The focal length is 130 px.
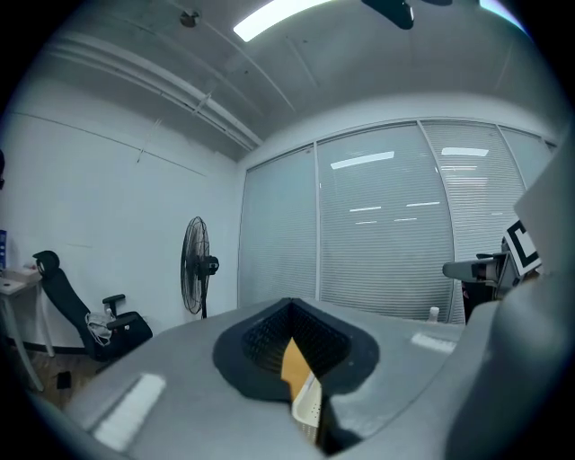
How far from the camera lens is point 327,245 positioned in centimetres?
110.3

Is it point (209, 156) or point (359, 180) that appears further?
point (209, 156)

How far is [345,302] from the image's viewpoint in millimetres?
960

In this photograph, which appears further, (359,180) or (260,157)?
(260,157)

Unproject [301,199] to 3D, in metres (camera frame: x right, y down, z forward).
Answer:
(0.120, -0.315, 1.290)

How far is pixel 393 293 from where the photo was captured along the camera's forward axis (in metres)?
0.790

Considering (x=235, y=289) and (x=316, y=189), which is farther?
(x=235, y=289)

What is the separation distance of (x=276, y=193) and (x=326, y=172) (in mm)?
578

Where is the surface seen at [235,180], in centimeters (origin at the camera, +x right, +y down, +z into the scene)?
(-80.2, -77.7, 190.1)

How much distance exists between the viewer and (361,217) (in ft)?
3.241

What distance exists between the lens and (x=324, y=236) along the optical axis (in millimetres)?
1125

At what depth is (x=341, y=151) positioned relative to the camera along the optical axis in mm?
1129

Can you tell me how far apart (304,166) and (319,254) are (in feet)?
2.953

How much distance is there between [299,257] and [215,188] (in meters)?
1.424

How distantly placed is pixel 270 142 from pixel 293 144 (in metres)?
0.406

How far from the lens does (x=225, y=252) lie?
171.4 centimetres

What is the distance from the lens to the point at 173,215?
120.9 cm
